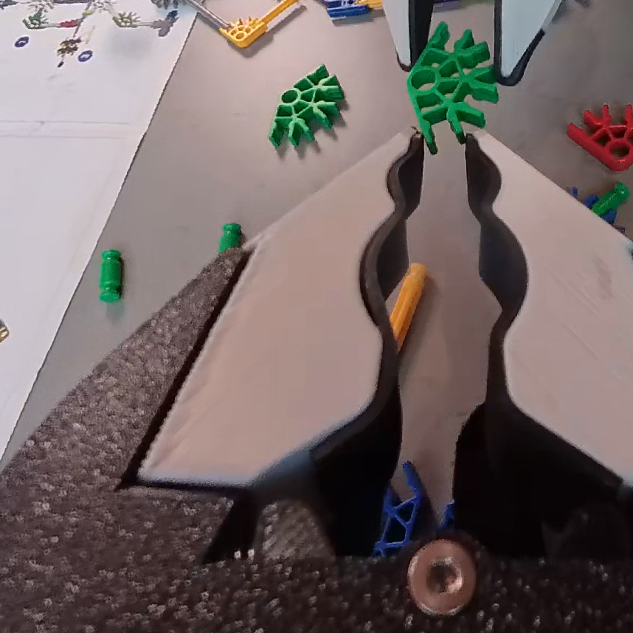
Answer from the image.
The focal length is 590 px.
need distance the spot at <2, 455> to the spot at <302, 116>
Answer in inches. Leave out the unit. 5.5
Would you say the spot at <546, 69> or the spot at <233, 63> is farther from the camera? spot at <233, 63>
How far is the spot at <546, 69> located from the spot at <233, 63>? Answer in inches. Leave out the unit. 5.1
What's the 3D distance the spot at <26, 236> to the spot at <60, 310>? Answer in inches. Leave out the unit. 1.5
What's the distance to the spot at <26, 236> from the camera position? Answer in inches. Leave out the unit. 9.6
